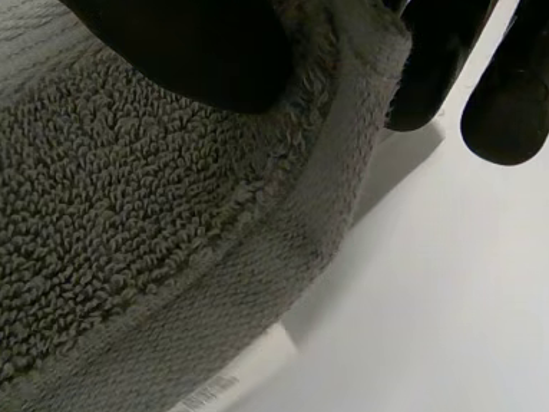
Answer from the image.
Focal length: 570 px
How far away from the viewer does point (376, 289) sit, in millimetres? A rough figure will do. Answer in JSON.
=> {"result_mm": 217}
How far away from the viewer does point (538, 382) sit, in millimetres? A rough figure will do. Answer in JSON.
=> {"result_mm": 244}
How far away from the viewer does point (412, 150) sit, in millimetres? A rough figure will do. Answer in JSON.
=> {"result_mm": 272}
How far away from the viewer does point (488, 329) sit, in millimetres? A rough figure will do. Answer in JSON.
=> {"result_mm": 241}
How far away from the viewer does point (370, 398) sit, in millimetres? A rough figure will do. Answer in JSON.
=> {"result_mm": 195}
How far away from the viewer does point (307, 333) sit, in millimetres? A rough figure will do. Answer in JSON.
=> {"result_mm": 192}
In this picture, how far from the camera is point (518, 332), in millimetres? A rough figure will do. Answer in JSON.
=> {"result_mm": 250}
